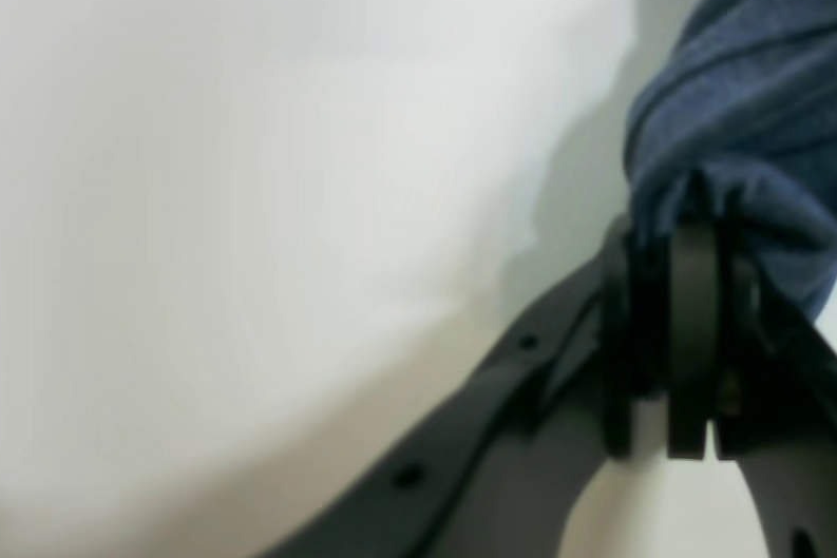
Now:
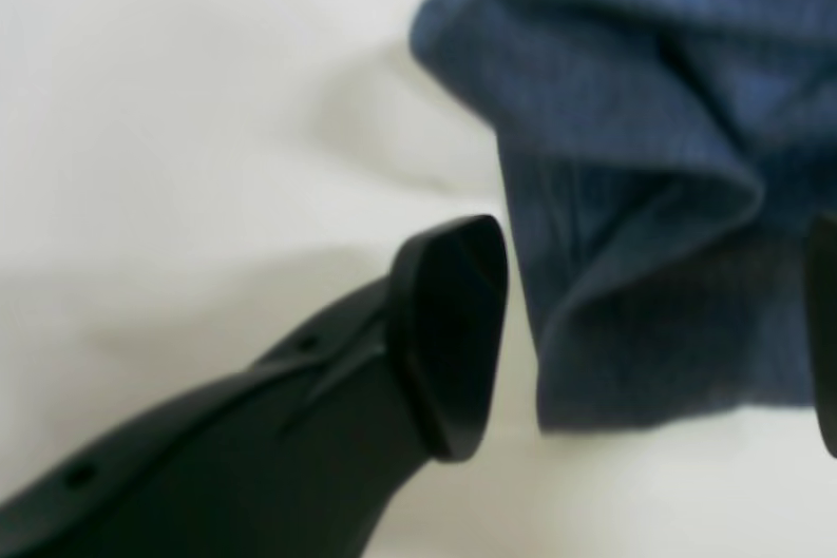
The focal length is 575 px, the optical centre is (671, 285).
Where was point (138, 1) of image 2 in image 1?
out of view
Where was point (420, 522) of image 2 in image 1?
out of view
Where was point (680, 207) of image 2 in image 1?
moved
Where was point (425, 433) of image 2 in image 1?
on the gripper
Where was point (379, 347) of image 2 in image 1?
on the gripper
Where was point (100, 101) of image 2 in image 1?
out of view
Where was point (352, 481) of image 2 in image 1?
on the gripper
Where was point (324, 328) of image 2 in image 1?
on the gripper
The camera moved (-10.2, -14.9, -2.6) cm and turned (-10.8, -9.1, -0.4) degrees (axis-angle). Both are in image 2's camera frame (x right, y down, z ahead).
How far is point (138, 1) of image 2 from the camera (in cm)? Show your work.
Match in image 1: out of view, so can't triangulate
Estimated depth ≈ 18.1 cm
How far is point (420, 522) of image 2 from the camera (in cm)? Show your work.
Match in image 1: out of view, so can't triangulate
Estimated depth ≈ 16.5 cm
